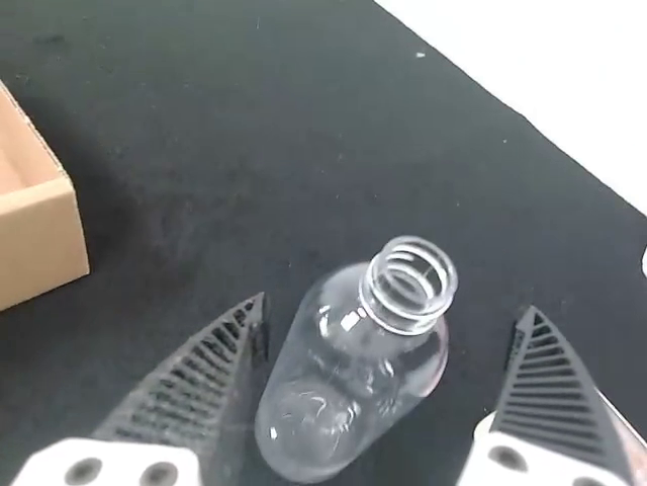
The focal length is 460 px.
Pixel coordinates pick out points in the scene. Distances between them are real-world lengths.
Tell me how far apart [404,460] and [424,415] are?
0.02 metres

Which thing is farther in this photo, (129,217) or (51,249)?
(129,217)

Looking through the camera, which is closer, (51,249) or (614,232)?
(51,249)

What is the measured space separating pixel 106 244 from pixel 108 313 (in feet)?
0.12

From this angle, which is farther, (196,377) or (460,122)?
(460,122)

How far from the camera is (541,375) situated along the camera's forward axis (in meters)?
0.10

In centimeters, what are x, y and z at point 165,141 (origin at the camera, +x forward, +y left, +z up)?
(26.9, 8.9, 5.7)

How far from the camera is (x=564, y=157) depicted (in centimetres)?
36.0

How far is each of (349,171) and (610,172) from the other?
237 millimetres

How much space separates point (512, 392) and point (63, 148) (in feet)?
0.82

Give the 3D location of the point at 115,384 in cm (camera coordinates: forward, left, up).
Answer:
(18.2, 8.0, -5.7)

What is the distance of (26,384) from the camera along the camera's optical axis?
0.17m

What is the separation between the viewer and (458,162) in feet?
1.06

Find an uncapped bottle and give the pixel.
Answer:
(349, 396)

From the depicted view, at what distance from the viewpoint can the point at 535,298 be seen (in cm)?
26.2

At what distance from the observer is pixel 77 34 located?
1.021ft

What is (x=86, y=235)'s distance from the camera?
0.22 meters

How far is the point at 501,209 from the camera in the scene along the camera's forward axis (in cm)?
30.3
